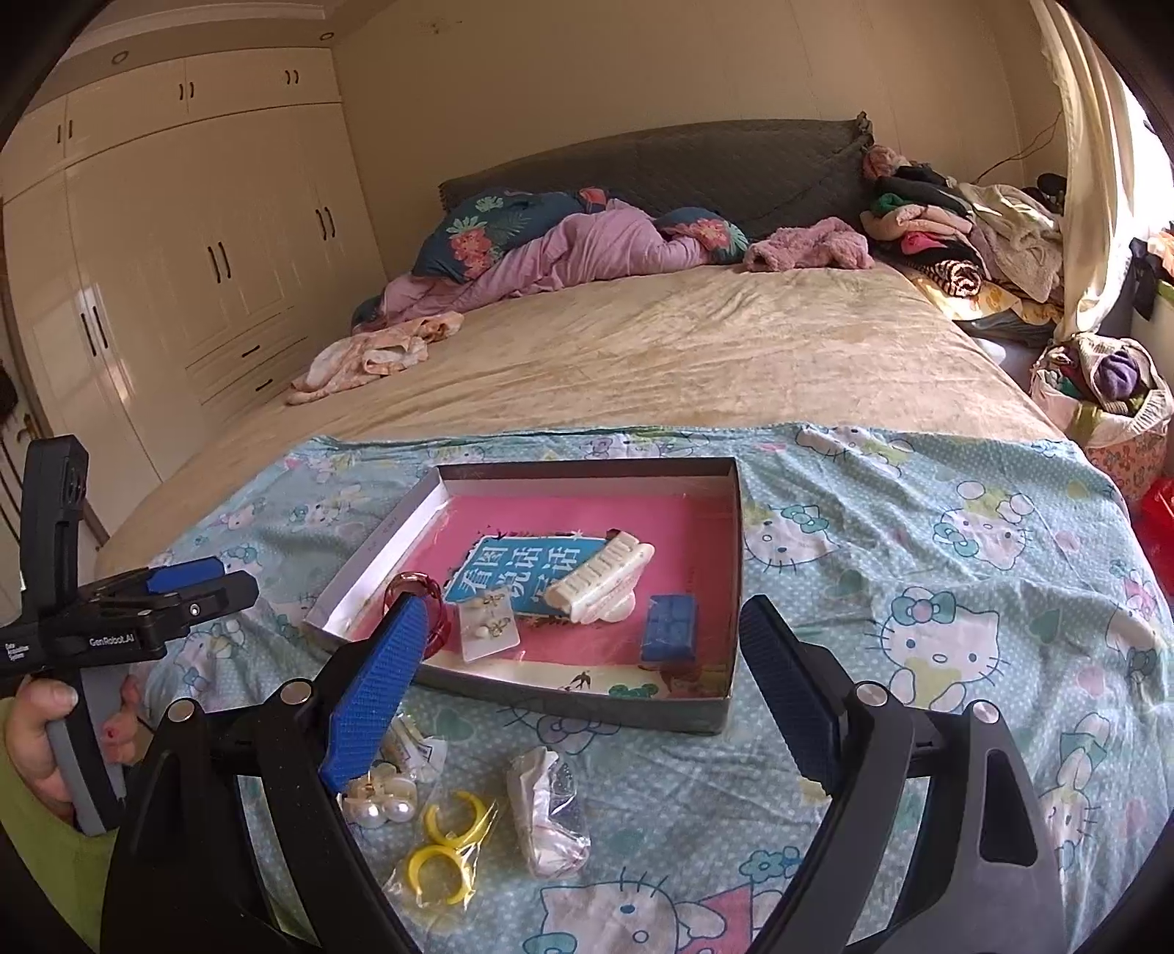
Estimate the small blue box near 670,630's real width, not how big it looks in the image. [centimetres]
2.8

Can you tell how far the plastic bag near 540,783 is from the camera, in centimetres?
19.1

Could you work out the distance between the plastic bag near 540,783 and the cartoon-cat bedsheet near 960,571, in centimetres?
31.2

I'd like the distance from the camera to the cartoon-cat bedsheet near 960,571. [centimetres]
23.7

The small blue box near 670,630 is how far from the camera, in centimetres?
24.6

